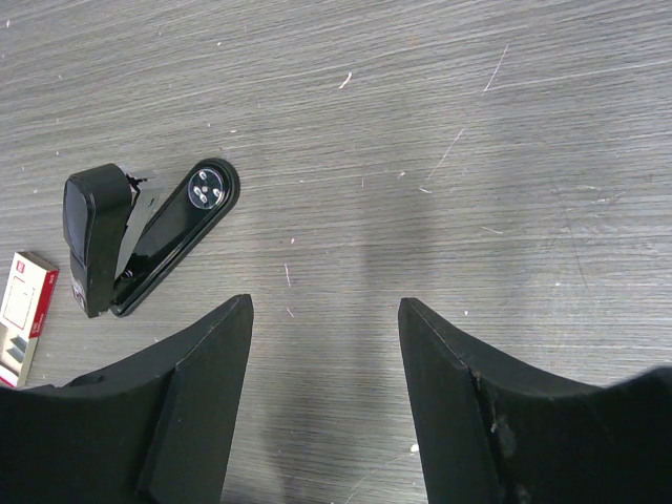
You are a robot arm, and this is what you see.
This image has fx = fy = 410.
**Question:** Estimate depth: the stapler.
**Answer:** 28 centimetres.

**Question:** By how much, and which way, is the stapler off to the side of the gripper?
**Answer:** Left 14 centimetres.

